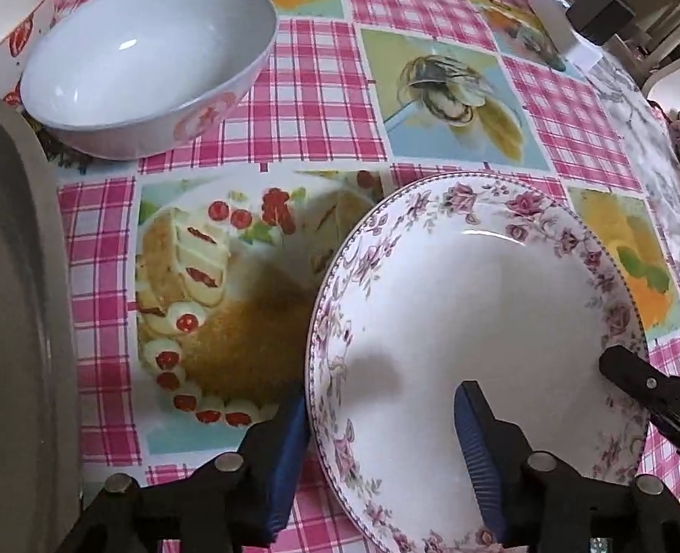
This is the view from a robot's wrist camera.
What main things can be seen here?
A floral plate, a pale bowl, a patterned tablecloth, part of a grey object and dark gripper fingers
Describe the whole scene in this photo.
A table is covered with a pink and white checked cloth printed with pictures of food. A white plate with a floral rim and a pale bowl sit on it, with part of a grey metallic-looking object at the left edge. Dark gripper fingers reach in from the bottom, over the plate.
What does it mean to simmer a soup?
Cook it gently just below boiling
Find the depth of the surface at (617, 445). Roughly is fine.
14 cm
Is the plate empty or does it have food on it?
Empty
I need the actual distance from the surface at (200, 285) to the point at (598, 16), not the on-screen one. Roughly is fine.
41 cm
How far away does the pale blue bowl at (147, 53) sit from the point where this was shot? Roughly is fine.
15 cm
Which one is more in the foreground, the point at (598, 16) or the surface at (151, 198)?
the surface at (151, 198)
